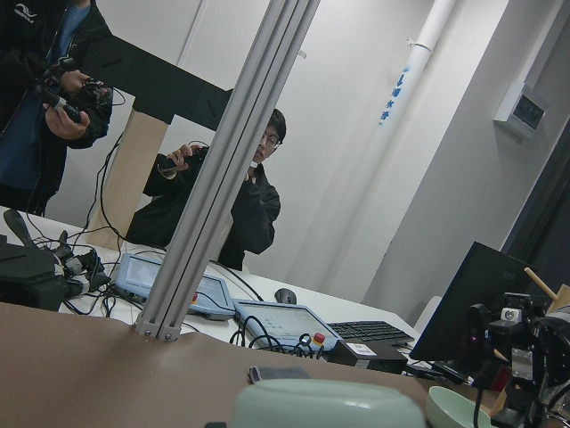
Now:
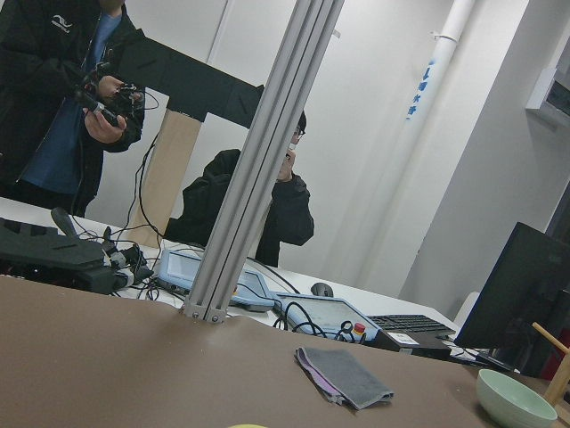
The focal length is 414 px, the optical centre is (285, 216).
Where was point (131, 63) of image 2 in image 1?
[95, 60]
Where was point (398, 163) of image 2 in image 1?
[369, 167]
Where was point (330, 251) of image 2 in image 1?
[299, 251]
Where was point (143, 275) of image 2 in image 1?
[100, 282]
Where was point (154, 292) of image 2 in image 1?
[110, 299]
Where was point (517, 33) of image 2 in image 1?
[489, 46]
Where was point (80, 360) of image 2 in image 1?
[18, 389]
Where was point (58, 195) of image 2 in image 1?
[15, 190]
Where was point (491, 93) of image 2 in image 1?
[461, 103]
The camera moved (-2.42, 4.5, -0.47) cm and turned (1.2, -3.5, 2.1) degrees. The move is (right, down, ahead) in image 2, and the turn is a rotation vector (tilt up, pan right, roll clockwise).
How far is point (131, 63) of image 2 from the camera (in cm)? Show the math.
In image 1: (95, 60)
Lens distortion: small
With the camera's turn undone = (95, 60) rotated by (-1.2, 3.5, -2.1) degrees = (121, 80)
Parallax in y = 80 - 63 = 17 px
Pixels from centre = 80 - 216 = -136 px
Depth = (focal length * move down - pixels from centre * move ahead) / parallax = (414 * 4.5 - (-136) * (-0.47)) / 17 = (1863 - 63.92) / 17 = 1799.08 / 17 = 105.8 cm
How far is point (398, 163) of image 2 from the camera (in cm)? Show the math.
In image 1: (369, 167)
Lens distortion: small
With the camera's turn undone = (369, 167) rotated by (-1.2, 3.5, -2.1) degrees = (394, 172)
Parallax in y = 172 - 163 = 9 px, too small to triangulate
Estimated depth ~ 221.4 cm
